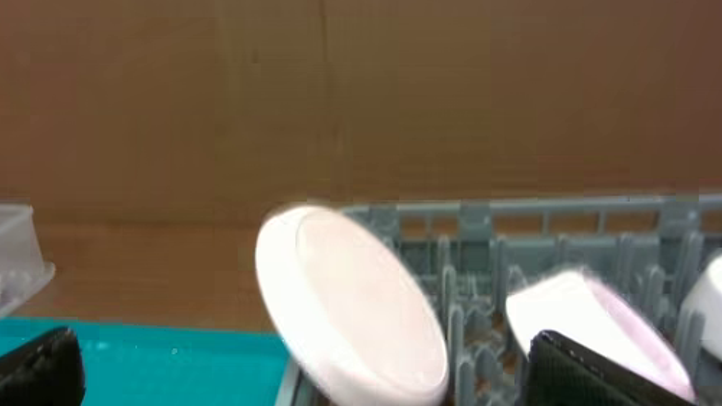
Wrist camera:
Report the depth value at the plate at (352, 307). Give it in centimetres. Return JSON.
Answer: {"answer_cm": 31.8}
quick check: the rack at (495, 235) left or right of the tool tip
Return JSON.
Answer: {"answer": "right"}
Camera view: the plate at (352, 307) left or right of the gripper? Return JSON.
Answer: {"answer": "right"}
Along the direction of approach, how far does the rack at (495, 235) lie ahead of the tips (centimetres)? Return JSON.
Answer: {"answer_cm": 35.6}
